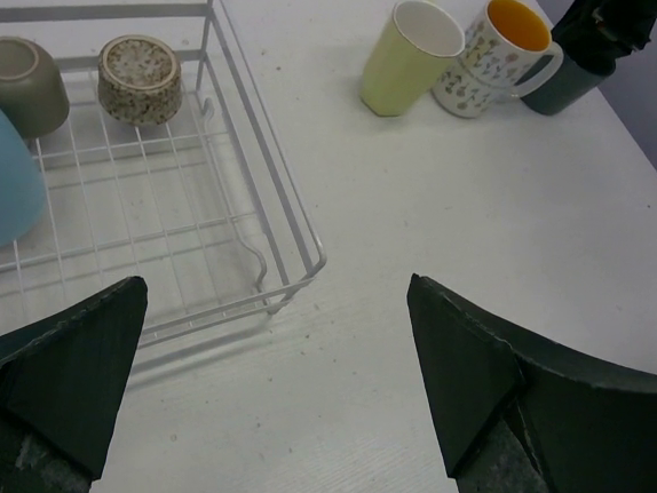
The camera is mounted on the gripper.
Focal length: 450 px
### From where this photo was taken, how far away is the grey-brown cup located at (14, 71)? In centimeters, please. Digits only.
31

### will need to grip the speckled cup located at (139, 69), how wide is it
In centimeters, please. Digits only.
6

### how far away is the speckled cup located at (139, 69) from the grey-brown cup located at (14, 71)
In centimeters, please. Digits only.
9

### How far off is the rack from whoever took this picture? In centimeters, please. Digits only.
42

